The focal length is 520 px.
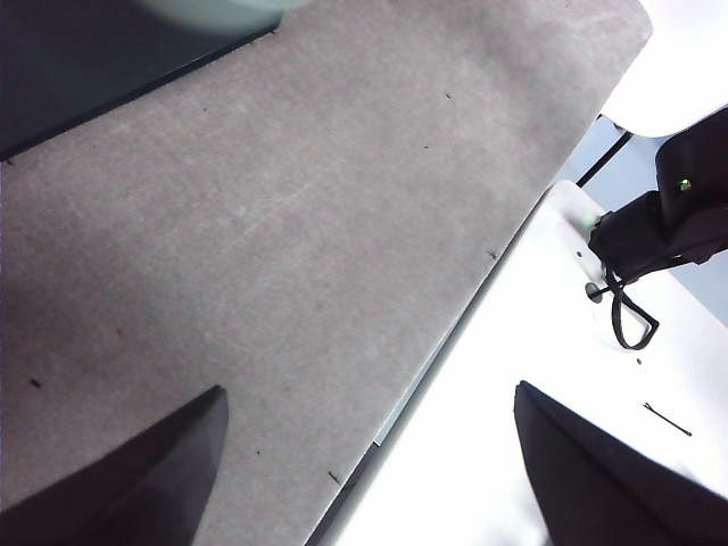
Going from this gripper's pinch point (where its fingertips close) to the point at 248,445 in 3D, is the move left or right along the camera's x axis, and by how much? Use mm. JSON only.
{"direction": "left", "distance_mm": 67}

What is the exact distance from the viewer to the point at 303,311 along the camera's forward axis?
0.32 metres

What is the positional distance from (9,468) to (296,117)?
0.27 metres

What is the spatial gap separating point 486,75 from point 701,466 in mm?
407

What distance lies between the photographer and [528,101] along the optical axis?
1.755 ft

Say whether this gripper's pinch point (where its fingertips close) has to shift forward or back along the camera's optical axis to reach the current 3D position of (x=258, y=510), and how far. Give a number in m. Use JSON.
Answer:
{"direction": "forward", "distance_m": 0.145}

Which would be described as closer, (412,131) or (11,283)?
(11,283)

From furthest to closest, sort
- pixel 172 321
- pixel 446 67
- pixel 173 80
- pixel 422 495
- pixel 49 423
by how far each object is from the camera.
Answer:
pixel 446 67 > pixel 173 80 > pixel 422 495 > pixel 172 321 > pixel 49 423

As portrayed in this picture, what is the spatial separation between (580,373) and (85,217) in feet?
1.20

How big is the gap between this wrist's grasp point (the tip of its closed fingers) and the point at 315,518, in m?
0.19

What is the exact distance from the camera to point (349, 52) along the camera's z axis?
1.431 feet

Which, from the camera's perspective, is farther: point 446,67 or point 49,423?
point 446,67

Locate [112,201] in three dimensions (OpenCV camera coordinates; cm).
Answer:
(-14.8, -4.1, 29.4)

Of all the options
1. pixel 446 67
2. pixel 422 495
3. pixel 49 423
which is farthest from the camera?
pixel 446 67

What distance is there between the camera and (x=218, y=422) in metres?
0.12

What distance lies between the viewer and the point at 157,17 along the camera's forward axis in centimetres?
35.5

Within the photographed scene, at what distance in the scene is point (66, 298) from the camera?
0.866ft

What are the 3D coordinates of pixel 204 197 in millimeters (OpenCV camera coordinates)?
(-105, -48, 322)

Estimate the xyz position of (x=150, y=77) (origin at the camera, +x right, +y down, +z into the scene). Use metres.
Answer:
(-0.142, -0.125, 0.332)

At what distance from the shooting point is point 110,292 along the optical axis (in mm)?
275

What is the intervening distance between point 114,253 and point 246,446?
0.417 feet

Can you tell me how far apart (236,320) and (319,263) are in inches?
2.72

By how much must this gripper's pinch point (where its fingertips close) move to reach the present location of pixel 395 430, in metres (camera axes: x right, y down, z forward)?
(0.013, 0.069, 0.201)

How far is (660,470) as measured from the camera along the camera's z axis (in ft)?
0.27

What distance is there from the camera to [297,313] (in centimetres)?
32.0

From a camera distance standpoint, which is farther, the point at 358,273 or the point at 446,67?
the point at 446,67

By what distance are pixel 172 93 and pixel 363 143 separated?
140 millimetres
